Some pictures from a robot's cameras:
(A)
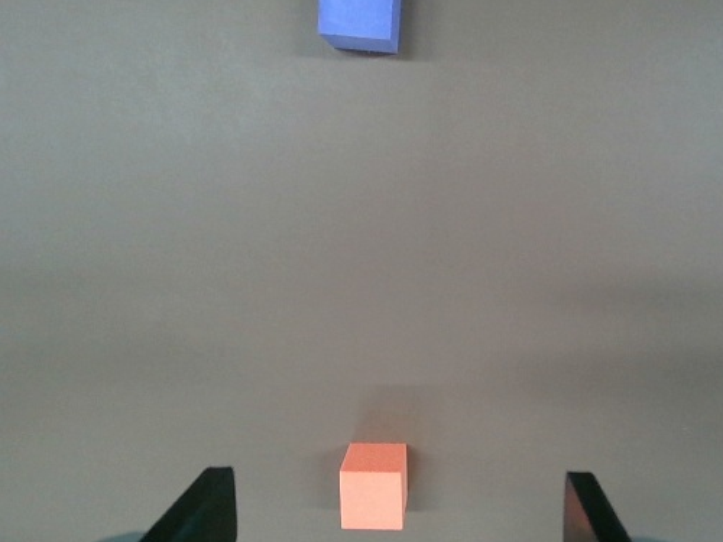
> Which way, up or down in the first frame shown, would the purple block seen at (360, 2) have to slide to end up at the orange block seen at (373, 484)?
down
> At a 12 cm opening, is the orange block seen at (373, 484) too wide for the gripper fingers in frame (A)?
Nope
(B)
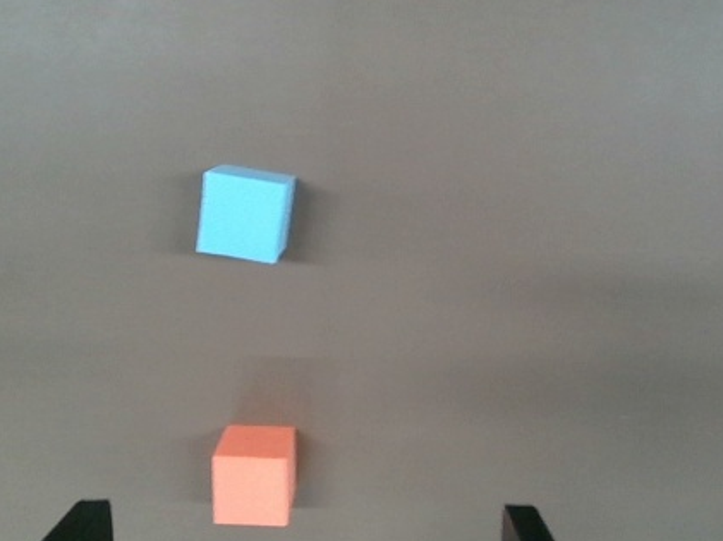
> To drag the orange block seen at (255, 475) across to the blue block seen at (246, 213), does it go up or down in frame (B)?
up
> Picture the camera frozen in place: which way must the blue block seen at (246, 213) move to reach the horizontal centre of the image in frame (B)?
right
